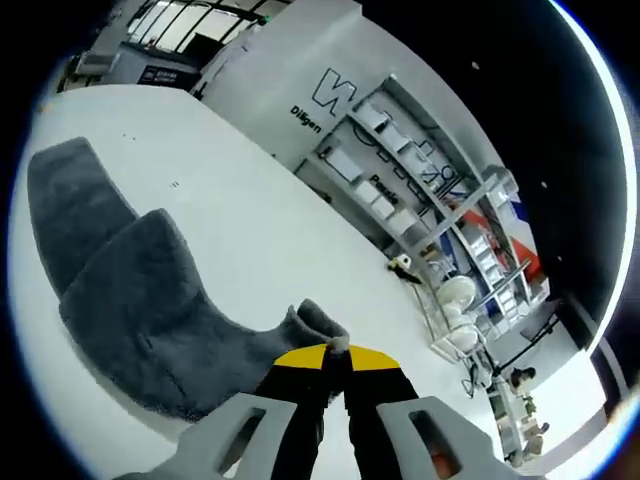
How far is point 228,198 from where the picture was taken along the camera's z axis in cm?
41.8

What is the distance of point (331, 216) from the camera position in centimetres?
83.1

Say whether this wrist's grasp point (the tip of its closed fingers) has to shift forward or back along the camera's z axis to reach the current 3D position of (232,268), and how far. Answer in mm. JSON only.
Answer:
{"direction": "forward", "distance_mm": 180}

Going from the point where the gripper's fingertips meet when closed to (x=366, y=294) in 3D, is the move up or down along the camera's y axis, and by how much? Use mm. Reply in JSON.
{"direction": "down", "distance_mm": 72}

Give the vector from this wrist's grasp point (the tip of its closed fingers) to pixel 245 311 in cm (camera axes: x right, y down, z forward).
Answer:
(-13.3, 3.2, 14.5)

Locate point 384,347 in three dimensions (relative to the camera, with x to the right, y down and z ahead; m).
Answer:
(0.127, 0.235, 0.460)

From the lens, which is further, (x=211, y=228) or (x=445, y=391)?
(x=445, y=391)

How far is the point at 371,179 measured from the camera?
2.43m

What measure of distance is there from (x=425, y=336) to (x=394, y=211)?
71.86 inches

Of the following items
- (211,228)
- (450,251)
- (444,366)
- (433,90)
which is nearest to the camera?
(211,228)

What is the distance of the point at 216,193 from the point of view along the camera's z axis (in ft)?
1.30

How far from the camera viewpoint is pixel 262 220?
0.46 metres

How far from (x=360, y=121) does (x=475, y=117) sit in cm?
174.8

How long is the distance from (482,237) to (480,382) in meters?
1.90

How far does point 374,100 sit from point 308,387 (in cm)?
266.0

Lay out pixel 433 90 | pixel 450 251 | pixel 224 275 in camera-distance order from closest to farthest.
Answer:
pixel 224 275, pixel 433 90, pixel 450 251

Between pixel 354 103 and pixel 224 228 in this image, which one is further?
pixel 354 103

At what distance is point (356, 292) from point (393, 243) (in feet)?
7.42

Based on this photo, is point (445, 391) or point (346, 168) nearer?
point (445, 391)

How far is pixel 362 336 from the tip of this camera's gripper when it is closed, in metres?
0.34

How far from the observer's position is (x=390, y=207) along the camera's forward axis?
223.0 cm

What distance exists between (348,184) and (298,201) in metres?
1.59

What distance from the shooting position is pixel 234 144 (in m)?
0.63

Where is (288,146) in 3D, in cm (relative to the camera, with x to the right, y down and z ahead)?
(-51.4, -123.0, 227.4)

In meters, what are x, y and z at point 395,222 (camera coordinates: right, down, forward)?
(0.711, -0.304, 2.277)

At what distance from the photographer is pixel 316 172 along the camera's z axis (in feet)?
7.74

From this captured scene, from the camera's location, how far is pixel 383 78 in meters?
1.82
